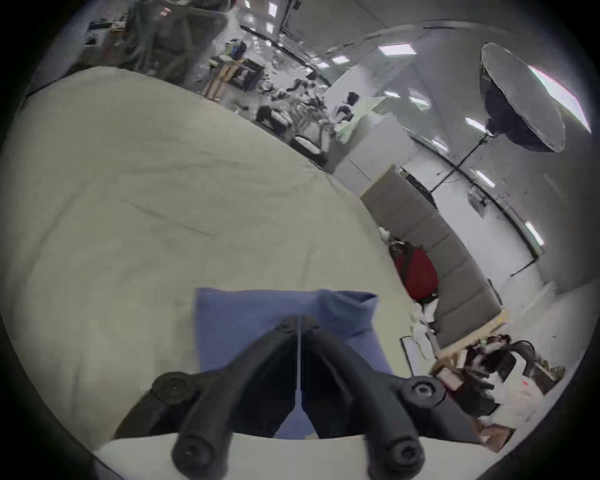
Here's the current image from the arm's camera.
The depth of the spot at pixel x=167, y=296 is 0.135 m.
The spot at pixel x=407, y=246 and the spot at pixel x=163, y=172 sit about 0.927 m from each other.
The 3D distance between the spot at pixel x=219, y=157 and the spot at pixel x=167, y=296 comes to 0.328 m.
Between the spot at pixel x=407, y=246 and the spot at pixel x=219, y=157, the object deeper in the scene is the spot at pixel x=407, y=246.
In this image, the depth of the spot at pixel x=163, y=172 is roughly 0.216 m.
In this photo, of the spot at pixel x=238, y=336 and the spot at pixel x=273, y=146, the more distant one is the spot at pixel x=273, y=146.
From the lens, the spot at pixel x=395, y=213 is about 1.001 m away.
